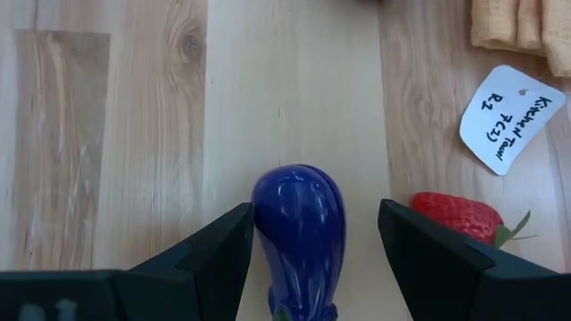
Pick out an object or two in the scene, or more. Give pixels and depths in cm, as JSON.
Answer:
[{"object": "red strawberry", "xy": [455, 218], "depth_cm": 11.5}, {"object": "small blue-purple eggplant", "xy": [299, 235], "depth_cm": 10.4}, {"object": "white paper tag", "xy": [510, 118], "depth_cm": 14.8}]

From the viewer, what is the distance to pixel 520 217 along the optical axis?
14.5 centimetres

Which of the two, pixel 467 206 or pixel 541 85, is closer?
pixel 467 206

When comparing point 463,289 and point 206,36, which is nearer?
point 463,289

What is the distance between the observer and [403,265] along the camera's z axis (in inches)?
3.43

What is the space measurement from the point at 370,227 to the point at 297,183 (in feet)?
0.165

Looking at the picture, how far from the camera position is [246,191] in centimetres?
13.1

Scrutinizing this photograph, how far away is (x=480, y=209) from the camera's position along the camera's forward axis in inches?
4.60

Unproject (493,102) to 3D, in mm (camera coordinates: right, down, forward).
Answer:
(107, -32, 149)

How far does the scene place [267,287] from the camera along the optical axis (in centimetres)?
12.7

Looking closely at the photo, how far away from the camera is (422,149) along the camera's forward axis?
0.144 metres

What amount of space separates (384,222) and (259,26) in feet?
0.358

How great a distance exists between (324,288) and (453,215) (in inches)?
2.37

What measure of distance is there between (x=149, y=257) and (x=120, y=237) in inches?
0.58

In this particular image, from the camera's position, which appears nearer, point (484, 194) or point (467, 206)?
point (467, 206)

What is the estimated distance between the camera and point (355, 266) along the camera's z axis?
13.2 cm

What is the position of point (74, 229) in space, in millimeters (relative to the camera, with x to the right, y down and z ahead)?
(-90, 28, 121)

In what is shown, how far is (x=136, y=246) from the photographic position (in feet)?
0.403
